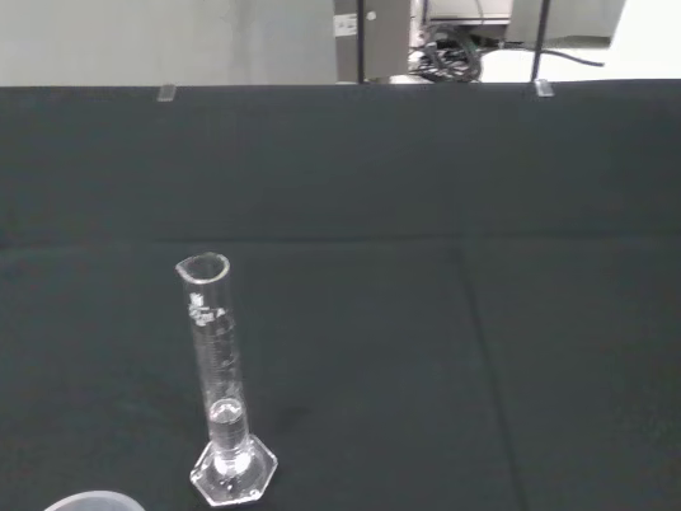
[request] How far from the camera would you say the cylinder is? Spell it out.
[reply] fifty-one centimetres
[request] Estimate the real-world distance between point column 89, row 134 and point column 10, row 305. Spell it out.
[reply] thirty centimetres
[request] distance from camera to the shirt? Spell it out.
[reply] no shirt visible
